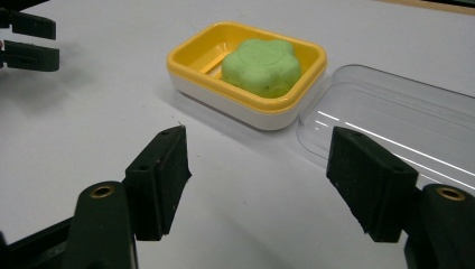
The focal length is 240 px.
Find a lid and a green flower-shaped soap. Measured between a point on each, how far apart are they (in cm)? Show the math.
Lid: pixel (416, 117), depth ≈ 19.7 cm
Green flower-shaped soap: pixel (261, 67), depth ≈ 18.5 cm
Gap in the image plane ≈ 13.3 cm
Depth gap = 19.7 - 18.5 = 1.2 cm
Straight-line distance = sqrt(gap in the image plane^2 + depth gap^2) = sqrt(13.3^2 + 1.2^2) = 13.4 cm
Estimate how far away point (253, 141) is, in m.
0.20
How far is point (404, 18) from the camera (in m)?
0.30
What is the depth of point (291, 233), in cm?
14.9
